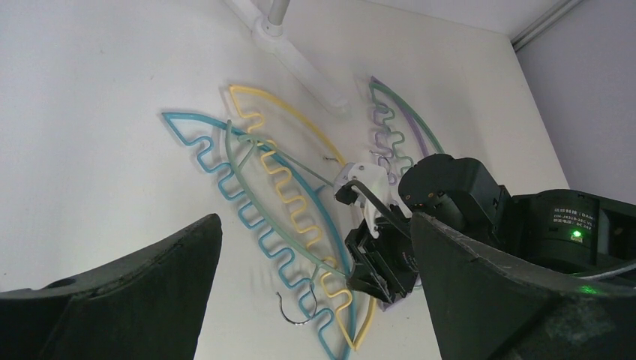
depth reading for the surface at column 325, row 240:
46.8 cm.
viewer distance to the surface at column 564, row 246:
22.9 cm.
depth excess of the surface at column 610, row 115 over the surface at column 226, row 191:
27.1 cm.
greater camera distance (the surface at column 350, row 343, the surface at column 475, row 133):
The surface at column 475, row 133.
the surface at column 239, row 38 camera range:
53.7 cm.
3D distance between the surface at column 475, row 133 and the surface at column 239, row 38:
50.1 cm.
